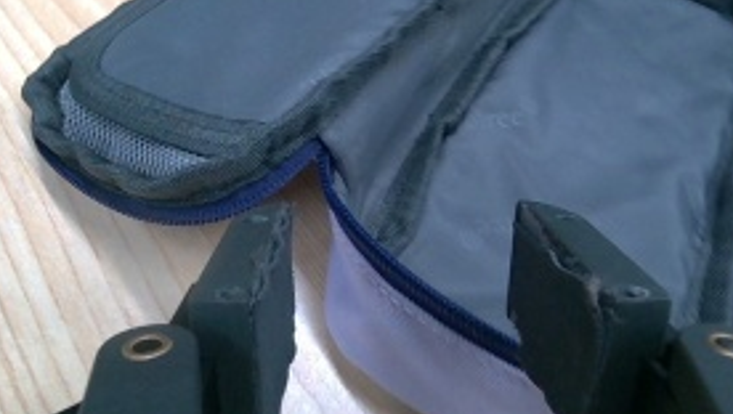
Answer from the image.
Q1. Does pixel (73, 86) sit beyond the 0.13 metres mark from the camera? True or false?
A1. True.

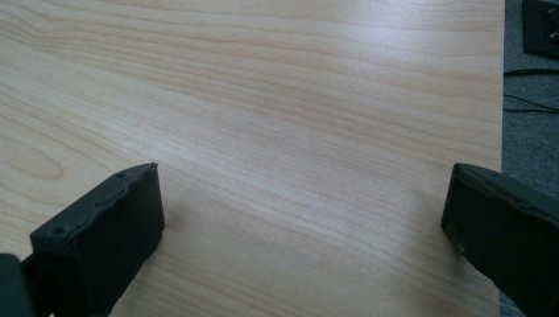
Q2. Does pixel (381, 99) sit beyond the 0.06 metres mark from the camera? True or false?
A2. True.

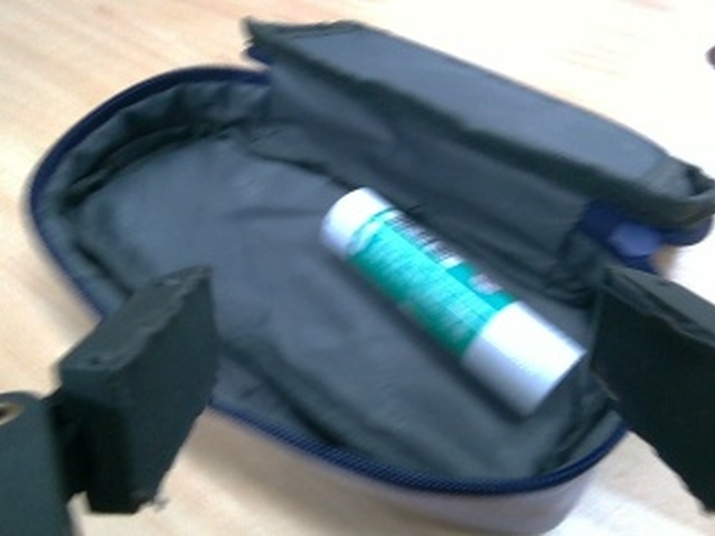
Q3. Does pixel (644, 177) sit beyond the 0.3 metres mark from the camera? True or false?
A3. False.

